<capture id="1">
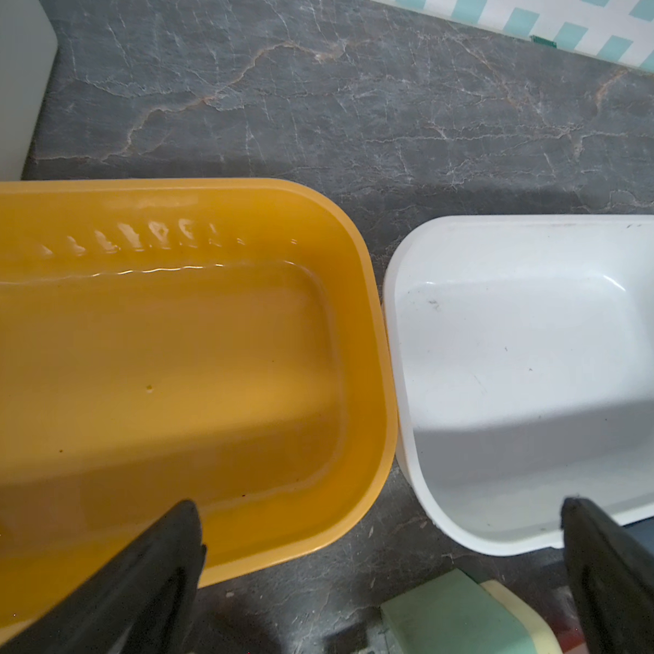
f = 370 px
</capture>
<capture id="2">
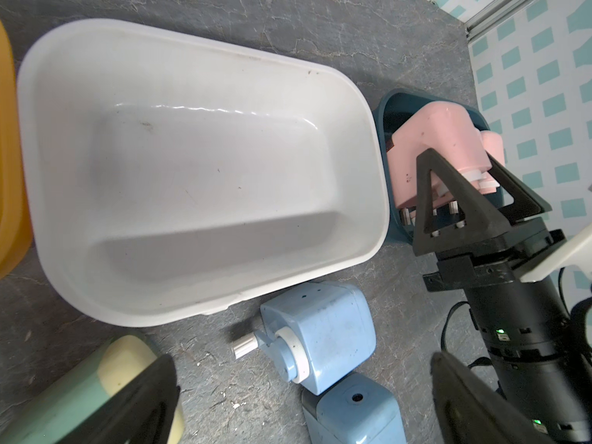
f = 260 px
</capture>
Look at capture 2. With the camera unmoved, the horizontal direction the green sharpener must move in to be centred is right.
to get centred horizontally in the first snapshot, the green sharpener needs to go left.
